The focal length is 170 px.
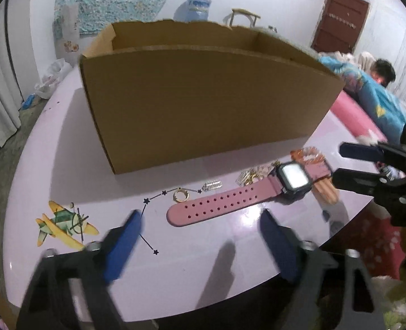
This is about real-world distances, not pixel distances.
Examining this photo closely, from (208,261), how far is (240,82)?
5.45 inches

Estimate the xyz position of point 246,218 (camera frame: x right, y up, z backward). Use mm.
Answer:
(39, -49, -148)

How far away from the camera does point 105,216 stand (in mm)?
126

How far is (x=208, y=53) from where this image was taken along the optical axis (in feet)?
0.29

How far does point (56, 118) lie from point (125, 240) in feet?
0.75

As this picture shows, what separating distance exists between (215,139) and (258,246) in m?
0.11

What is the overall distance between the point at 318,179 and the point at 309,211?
0.05 metres

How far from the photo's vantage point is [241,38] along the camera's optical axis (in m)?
0.28

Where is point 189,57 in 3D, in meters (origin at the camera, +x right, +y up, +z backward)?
(-0.008, 0.063, -0.088)

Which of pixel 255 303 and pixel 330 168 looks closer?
pixel 255 303

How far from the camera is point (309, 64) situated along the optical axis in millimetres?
208

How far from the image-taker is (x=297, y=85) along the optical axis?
0.14 m

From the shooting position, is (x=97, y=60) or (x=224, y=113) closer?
(x=97, y=60)

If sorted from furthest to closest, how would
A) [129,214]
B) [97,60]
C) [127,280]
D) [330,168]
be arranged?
1. [330,168]
2. [129,214]
3. [127,280]
4. [97,60]

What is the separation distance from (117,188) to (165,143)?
61 mm

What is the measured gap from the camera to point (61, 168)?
5.52 inches

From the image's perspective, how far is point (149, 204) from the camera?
0.462 ft

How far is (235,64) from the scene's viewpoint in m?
0.10

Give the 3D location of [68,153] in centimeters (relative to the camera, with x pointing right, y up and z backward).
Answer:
(-15.2, 1.4, -15.4)

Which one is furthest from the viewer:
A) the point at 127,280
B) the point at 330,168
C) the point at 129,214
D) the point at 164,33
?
the point at 164,33

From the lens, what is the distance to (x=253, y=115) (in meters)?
0.15

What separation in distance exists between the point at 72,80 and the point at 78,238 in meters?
0.33
